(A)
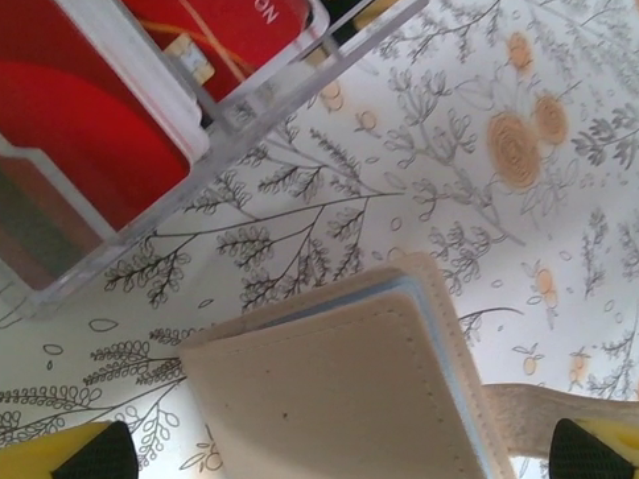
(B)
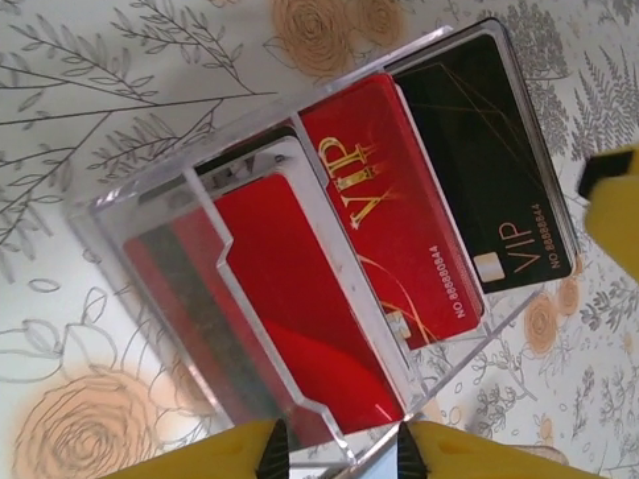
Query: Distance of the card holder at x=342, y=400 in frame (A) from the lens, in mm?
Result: Roughly 104 mm.
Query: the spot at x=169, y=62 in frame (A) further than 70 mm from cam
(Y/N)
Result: Y
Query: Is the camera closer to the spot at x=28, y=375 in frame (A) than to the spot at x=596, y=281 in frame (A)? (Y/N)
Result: Y
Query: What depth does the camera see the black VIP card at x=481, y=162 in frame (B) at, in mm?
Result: That's 166 mm.
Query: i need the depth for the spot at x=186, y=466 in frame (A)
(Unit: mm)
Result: Roughly 145 mm.
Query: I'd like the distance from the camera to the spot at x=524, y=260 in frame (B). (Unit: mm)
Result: About 177 mm.
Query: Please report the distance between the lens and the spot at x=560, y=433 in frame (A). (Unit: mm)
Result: 89 mm or so.
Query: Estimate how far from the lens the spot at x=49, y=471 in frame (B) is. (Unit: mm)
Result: Roughly 142 mm.
